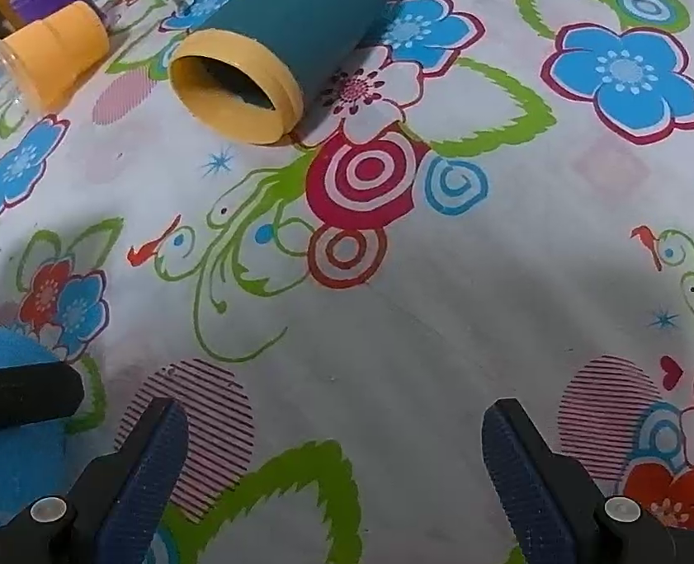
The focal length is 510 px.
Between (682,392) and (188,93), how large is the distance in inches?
9.36

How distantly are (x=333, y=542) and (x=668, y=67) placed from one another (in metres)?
0.239

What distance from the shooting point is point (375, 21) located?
0.235 metres

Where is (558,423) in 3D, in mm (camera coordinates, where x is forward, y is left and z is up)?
(136, -62, -41)

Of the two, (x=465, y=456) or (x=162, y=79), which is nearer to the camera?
(x=465, y=456)

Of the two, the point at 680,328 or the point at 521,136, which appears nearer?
the point at 680,328

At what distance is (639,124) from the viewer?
17.6 cm

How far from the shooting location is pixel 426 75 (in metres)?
0.221

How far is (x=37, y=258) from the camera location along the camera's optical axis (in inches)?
9.44

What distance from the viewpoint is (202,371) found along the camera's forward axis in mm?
177

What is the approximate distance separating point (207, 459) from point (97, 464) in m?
0.081

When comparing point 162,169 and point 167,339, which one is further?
point 162,169

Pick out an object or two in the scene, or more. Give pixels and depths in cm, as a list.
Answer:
- orange cup (54, 52): 28.8 cm
- table (502, 306): 15.8 cm
- teal cup (288, 29): 19.1 cm

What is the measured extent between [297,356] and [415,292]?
1.78 inches

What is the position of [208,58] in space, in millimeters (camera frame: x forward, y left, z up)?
(225, 67, 109)

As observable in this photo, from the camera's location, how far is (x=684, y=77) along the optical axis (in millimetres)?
182

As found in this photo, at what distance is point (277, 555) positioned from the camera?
0.454 ft

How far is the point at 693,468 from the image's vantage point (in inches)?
4.55
